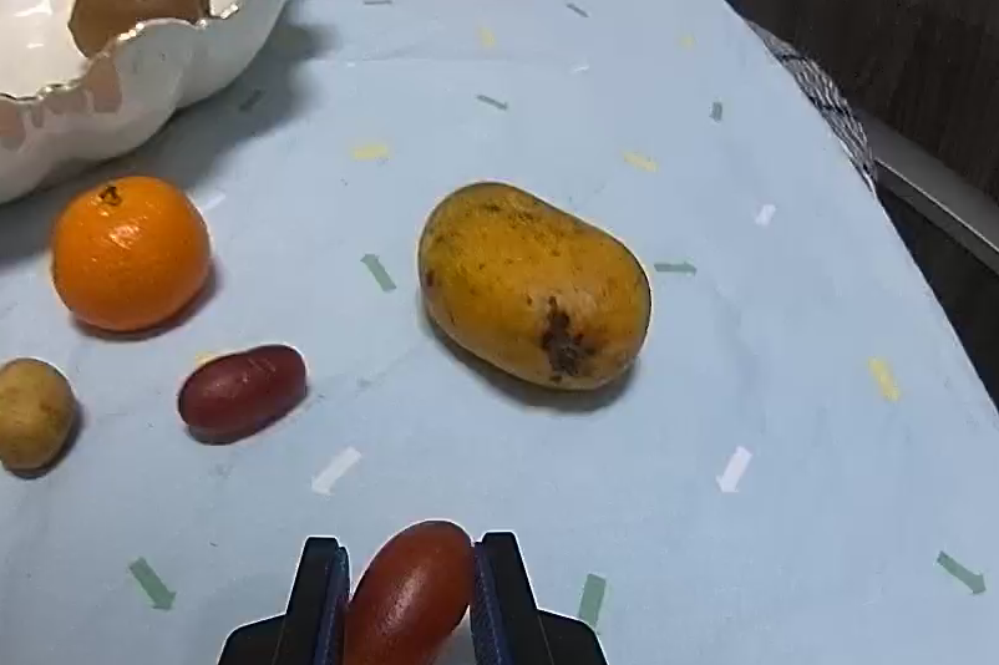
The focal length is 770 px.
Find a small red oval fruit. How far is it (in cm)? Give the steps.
Position in the image: (404, 608)
Opposite edges: (360, 579), (452, 634)
Apparent size = √((452 − 360)² + (634 − 579)²) = 107 px
Actual size ≈ 1.6 cm
Distance = focal length × actual size / apparent size = 770 × 1.6 / 107 = 11.5 cm
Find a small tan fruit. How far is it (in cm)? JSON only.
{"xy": [29, 414], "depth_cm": 16.9}
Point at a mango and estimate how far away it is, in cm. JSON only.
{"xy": [531, 282], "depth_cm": 17.4}
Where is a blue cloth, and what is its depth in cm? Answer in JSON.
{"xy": [766, 371], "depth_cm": 19.5}
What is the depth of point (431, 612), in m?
0.11
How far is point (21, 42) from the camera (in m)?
0.35
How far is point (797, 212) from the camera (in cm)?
24.2
